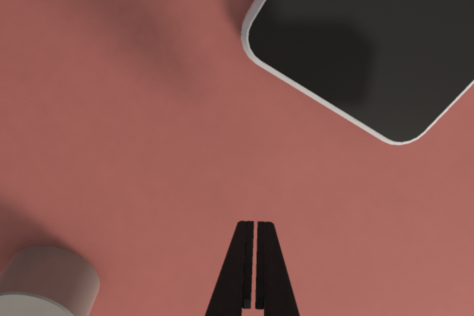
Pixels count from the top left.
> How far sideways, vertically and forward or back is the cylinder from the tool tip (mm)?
left by 79 / down by 37 / forward by 6
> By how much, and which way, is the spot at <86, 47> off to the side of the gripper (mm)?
left by 53
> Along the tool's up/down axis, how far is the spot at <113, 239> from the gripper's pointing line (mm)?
down by 32
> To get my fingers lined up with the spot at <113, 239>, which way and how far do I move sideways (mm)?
left by 59
